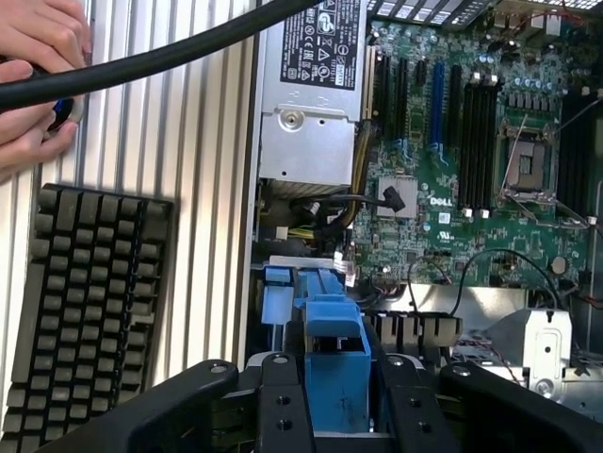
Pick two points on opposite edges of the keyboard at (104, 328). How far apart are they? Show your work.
Physical span ≈ 12.0 cm
Opposite edges: (20, 316), (150, 336)
Span in pixels = √((150 - 20)² + (336 - 316)²) = 132 px
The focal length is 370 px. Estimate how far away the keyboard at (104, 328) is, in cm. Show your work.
Distance from the camera = focal length · physical span / span in pixels = 370 · 12.0 / 132 = 33.6 cm
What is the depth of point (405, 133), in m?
0.40
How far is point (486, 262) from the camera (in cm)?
41.9
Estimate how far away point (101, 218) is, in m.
0.35
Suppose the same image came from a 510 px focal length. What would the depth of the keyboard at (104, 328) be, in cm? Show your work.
Distance from the camera = focal length · physical span / span in pixels = 510 · 12.0 / 132 = 46.4 cm
